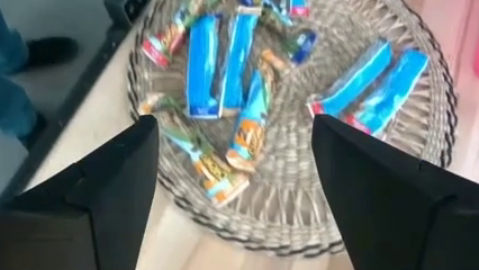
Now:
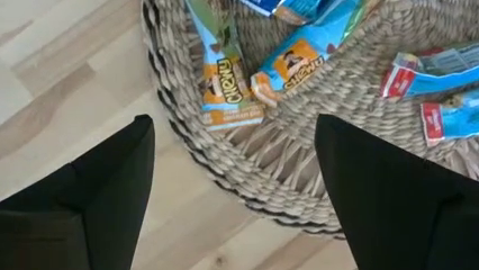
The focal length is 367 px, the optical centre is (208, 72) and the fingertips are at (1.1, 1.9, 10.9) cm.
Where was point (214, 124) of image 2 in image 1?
[220, 202]
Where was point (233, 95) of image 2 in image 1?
[220, 174]
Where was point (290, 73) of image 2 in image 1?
[248, 142]
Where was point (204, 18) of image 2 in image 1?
[178, 136]
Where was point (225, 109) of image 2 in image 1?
[222, 188]
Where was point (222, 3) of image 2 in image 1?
[185, 124]
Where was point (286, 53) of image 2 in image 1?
[238, 131]
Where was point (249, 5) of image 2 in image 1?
[203, 117]
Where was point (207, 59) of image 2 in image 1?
[192, 159]
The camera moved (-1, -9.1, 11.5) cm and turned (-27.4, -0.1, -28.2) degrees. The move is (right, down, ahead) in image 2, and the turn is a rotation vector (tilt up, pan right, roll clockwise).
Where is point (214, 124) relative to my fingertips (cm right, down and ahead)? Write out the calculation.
Match in image 1: (220, 202)
Lens distortion: small
With the camera's turn undone = (220, 202) rotated by (27.4, 0.1, 28.2) degrees = (202, 19)
Disparity in y = 19 - 124 = -105 px
Pixels from centre = 19 - 72 = -53 px
Depth = (focal length × move down - pixels from centre × move ahead) / disparity = (367 × (-9.1) - (-53) × 11.5) / (-105) = (-3339.7 - (-609.5)) / (-105) = -2730.2 / (-105) = 26.0 cm
Right of the camera = (x - centre x) × depth / focal length = (214 - 208) × 26.0 / 367 = 0.4 cm
Down from the camera = (y - centre y) × depth / focal length = (124 - 72) × 26.0 / 367 = 3.7 cm
From the fingertips = (right, down, depth) - fingertips = (0.4, 3.7, 26.0) - (1.1, 1.9, 10.9) = (-0.7, 1.8, 15.1) cm
Would the fingertips close on that exact spot? no
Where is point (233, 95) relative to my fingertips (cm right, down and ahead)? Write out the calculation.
Match in image 1: (220, 174)
Lens distortion: small
With the camera's turn undone = (220, 174) rotated by (27.4, 0.1, 28.2) degrees = (214, -4)
Disparity in y = -4 - 95 = -99 px
Pixels from centre = -4 - 72 = -76 px
Depth = (focal length × move down - pixels from centre × move ahead) / disparity = (367 × (-9.1) - (-76) × 11.5) / (-99) = (-3339.7 - (-874)) / (-99) = -2465.7 / (-99) = 24.9 cm
Right of the camera = (x - centre x) × depth / focal length = (233 - 208) × 24.9 / 367 = 1.7 cm
Down from the camera = (y - centre y) × depth / focal length = (95 - 72) × 24.9 / 367 = 1.6 cm
From the fingertips = (right, down, depth) - fingertips = (1.7, 1.6, 24.9) - (1.1, 1.9, 10.9) = (0.6, -0.3, 14.0) cm
Would the fingertips close on that exact spot? no
